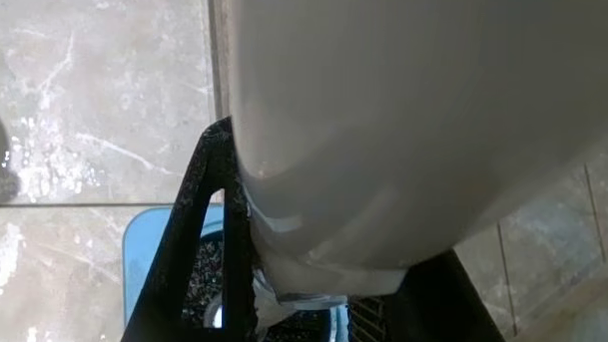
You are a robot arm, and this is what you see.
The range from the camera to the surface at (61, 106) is 459 millimeters.
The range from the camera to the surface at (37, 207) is 432 millimeters.
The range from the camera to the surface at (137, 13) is 499 millimeters.
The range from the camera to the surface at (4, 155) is 436 millimeters.
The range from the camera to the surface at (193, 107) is 491 millimeters.
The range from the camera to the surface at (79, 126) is 458 millimeters.
